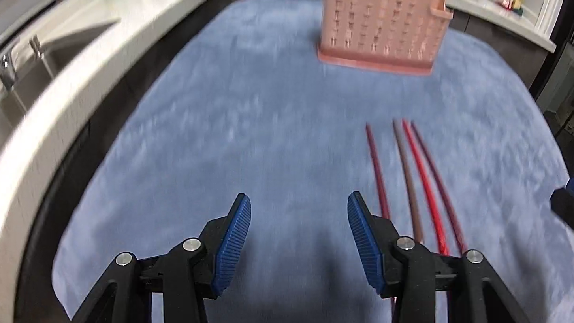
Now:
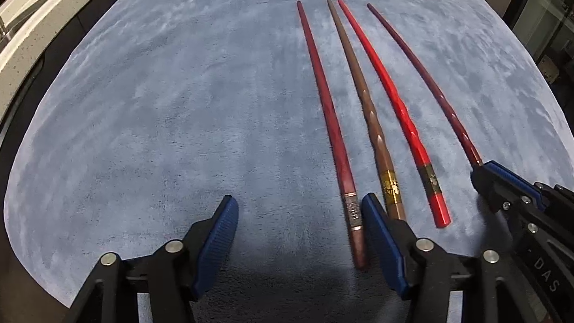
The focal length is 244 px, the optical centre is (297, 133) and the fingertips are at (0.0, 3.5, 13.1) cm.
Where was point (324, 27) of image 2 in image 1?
[391, 161]
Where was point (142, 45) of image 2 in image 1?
[213, 160]
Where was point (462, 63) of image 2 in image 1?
[499, 188]
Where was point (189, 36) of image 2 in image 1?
[263, 158]
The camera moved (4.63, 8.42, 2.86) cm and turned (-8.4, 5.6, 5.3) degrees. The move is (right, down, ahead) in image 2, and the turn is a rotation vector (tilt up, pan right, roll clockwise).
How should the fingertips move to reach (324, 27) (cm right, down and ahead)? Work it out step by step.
Same point in image 1: (391, 161)
Lens distortion: too large to triangulate
Estimated depth ~ 20.8 cm
Right of the camera ~ 2.5 cm
Down from the camera ~ -9.8 cm
Offset = (right, down, depth) - fingertips = (2.5, -9.8, 20.8) - (0.0, 3.5, 13.1) = (2.5, -13.3, 7.7) cm
Is that point where the fingertips would close? no
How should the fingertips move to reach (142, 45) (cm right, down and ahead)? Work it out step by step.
Same point in image 1: (213, 160)
Lens distortion: too large to triangulate
Estimated depth ~ 18.8 cm
Right of the camera ~ -14.9 cm
Down from the camera ~ -8.5 cm
Offset = (right, down, depth) - fingertips = (-14.9, -8.5, 18.8) - (0.0, 3.5, 13.1) = (-14.9, -12.0, 5.7) cm
Is that point where the fingertips would close? no
